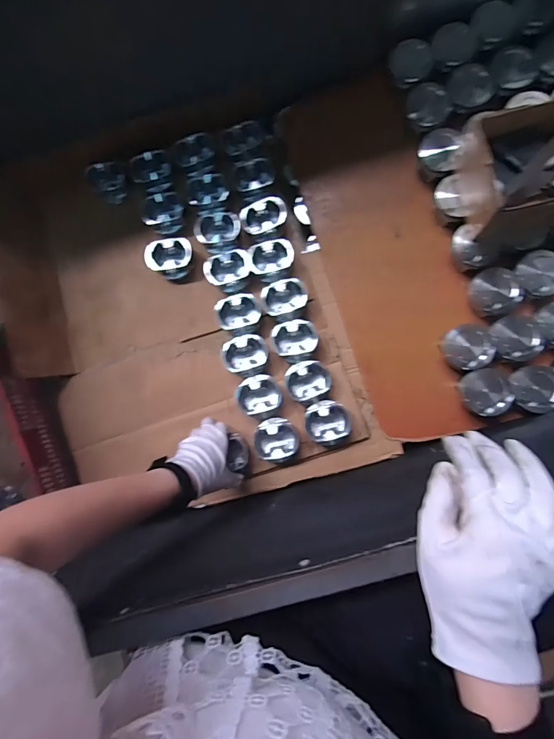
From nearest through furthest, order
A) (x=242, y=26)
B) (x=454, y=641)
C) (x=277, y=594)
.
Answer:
(x=454, y=641), (x=277, y=594), (x=242, y=26)

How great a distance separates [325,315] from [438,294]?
8.22 inches

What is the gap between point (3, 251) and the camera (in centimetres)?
67.8

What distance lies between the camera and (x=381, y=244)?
71.9 cm

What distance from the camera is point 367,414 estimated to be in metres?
0.665

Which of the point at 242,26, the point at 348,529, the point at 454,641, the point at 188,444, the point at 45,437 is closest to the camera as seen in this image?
the point at 454,641

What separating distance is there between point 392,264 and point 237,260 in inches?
11.59

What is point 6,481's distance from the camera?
1067 mm

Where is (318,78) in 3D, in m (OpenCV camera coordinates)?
(0.076, -0.529, 0.681)

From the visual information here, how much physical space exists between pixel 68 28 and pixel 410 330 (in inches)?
28.01

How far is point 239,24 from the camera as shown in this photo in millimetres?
625

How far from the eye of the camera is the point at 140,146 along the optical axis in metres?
0.723

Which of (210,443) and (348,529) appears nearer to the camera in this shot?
(348,529)

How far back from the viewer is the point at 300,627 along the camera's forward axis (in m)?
0.346

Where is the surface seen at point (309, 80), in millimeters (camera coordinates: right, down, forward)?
(59, -527, 683)

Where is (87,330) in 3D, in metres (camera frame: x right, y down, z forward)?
(-0.365, -0.075, 0.720)

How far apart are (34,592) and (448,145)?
75.7cm

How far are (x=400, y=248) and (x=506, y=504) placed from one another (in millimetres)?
549

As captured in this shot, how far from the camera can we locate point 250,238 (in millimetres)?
679

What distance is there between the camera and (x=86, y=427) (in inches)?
27.48

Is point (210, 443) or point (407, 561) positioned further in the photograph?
point (210, 443)

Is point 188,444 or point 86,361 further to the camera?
point 86,361

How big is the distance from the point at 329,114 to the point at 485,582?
30.73 inches
